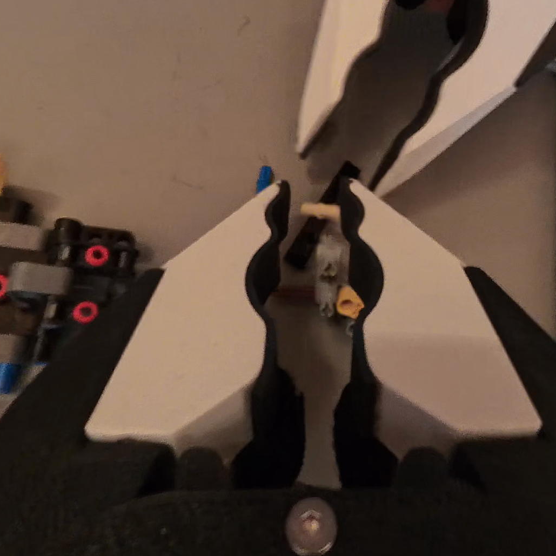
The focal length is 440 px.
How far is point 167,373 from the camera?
0.251 feet

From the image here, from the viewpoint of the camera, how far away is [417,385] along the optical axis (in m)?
0.071

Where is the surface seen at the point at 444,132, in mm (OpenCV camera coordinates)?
(61, -53, 146)

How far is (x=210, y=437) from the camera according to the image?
0.071m

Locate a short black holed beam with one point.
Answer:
(309, 239)

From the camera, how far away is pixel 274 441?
0.155m

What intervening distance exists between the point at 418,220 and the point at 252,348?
0.140m

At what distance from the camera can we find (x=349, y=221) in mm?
123

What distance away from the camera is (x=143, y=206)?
16.2cm

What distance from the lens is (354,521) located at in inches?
2.12

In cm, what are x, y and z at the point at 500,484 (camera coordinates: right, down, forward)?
(3.0, 2.7, 5.9)

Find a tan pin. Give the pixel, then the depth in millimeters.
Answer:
[319, 209], 161 millimeters

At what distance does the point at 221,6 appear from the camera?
0.194 m

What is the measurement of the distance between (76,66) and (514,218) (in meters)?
0.211
